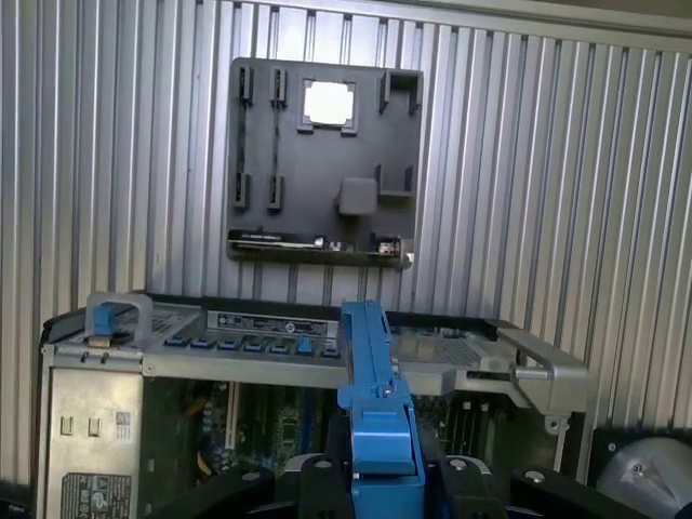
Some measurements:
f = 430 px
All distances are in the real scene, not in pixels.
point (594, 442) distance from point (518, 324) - 0.180 m
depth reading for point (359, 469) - 0.102 m
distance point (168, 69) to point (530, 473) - 0.492 m
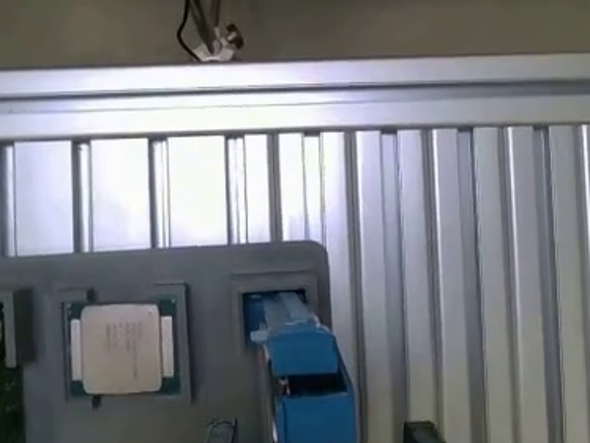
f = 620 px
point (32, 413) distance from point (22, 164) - 0.123 m
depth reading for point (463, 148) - 0.326 m
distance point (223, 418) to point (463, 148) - 0.183 m
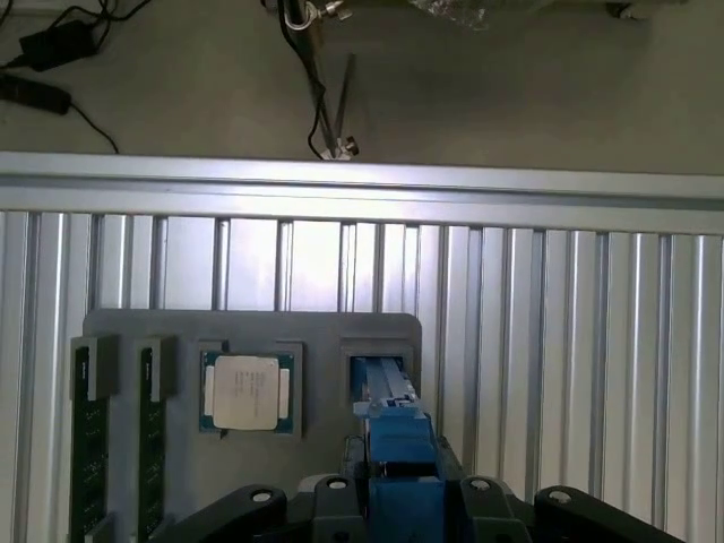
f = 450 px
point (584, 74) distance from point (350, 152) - 0.799 m
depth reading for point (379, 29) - 1.169 m
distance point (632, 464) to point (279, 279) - 0.248 m
